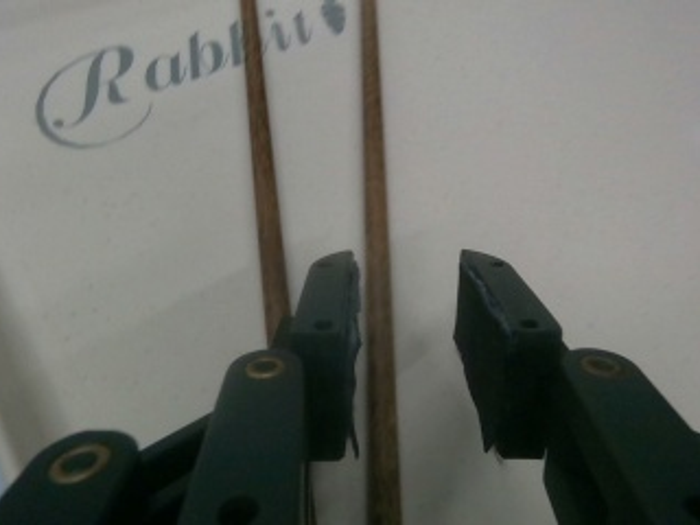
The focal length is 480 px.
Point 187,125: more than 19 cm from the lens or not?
no
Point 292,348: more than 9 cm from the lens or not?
no
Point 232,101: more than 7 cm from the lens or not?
yes
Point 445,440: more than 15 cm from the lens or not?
no
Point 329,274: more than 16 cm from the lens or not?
no
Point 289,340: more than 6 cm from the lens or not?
yes
